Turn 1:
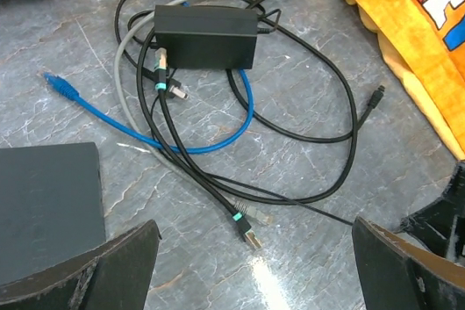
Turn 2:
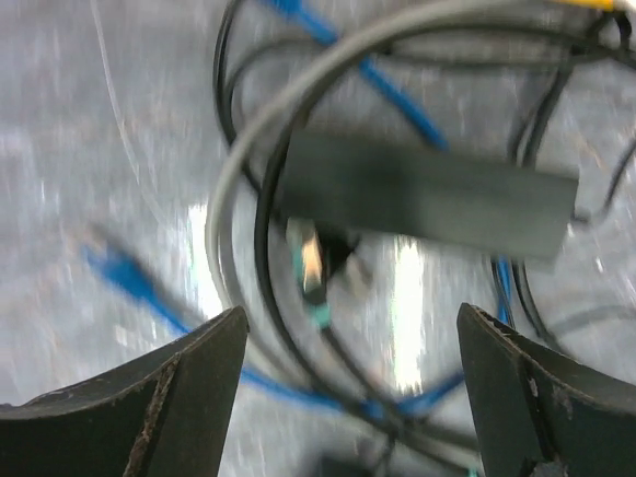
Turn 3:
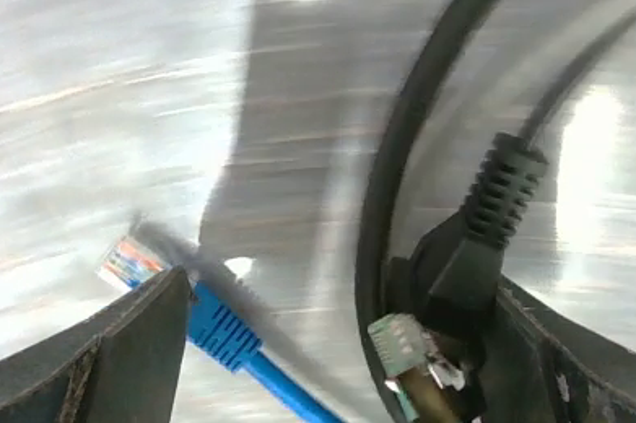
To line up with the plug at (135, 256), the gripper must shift left.
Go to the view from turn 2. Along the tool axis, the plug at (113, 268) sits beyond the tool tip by 0.047 m.
